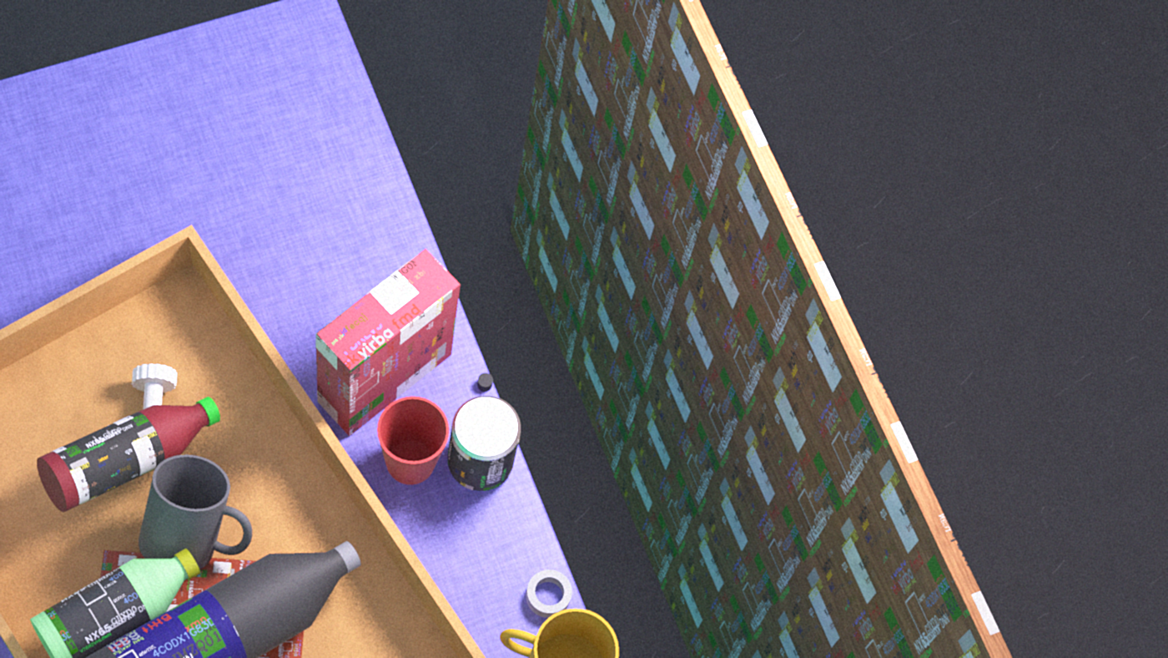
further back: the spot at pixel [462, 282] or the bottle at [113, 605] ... spot at pixel [462, 282]
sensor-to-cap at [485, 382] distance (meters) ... 2.43
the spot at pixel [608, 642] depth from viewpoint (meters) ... 2.27
